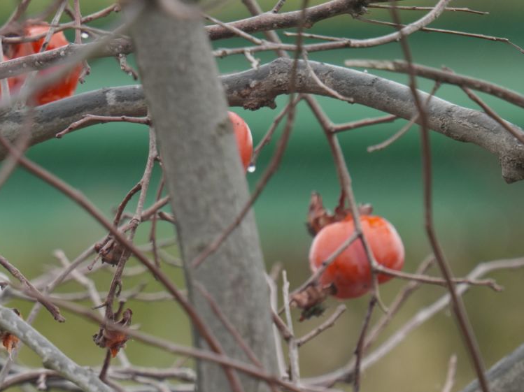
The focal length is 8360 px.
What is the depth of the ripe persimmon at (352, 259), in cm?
564.7
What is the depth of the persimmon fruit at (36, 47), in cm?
558.2
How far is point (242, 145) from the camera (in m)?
5.51
